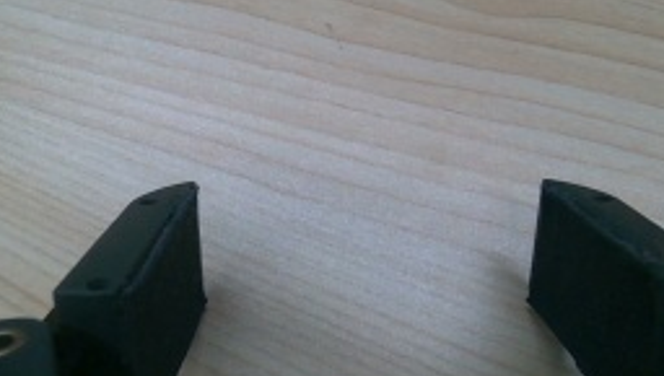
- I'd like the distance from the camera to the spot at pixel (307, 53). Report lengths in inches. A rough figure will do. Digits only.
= 6
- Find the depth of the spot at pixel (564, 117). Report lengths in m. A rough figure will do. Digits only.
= 0.14
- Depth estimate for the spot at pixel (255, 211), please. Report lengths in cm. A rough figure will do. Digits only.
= 13
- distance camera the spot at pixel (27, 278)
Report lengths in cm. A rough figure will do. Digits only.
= 13
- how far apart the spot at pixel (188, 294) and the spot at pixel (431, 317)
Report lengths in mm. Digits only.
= 57
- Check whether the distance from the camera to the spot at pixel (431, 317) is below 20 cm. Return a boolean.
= true
